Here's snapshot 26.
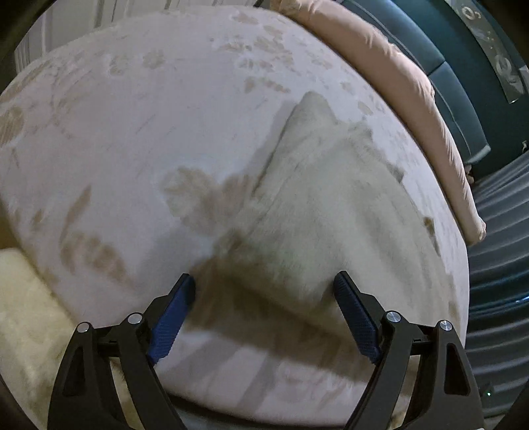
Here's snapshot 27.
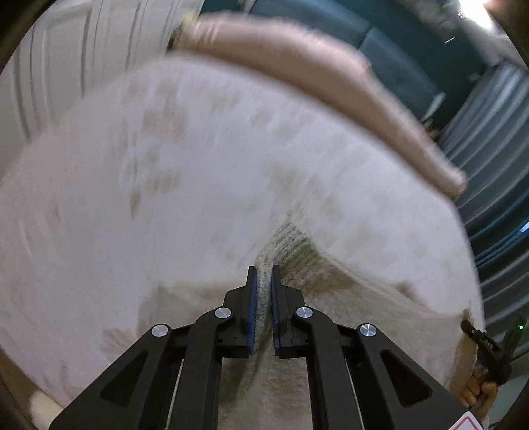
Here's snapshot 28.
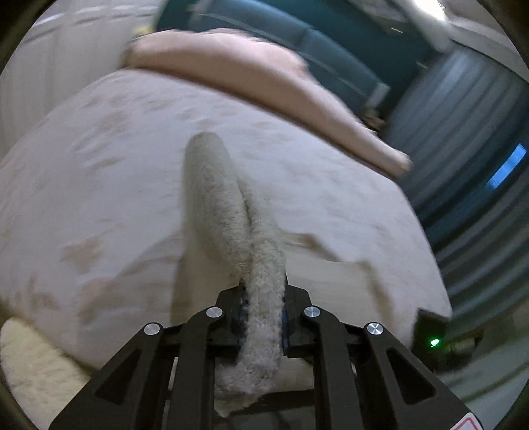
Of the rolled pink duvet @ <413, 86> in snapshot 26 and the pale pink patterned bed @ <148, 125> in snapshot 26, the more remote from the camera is the rolled pink duvet.
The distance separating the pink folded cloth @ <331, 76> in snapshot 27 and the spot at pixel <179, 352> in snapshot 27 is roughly 79.3 cm.
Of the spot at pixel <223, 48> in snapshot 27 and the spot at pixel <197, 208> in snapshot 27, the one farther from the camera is the spot at pixel <223, 48> in snapshot 27.
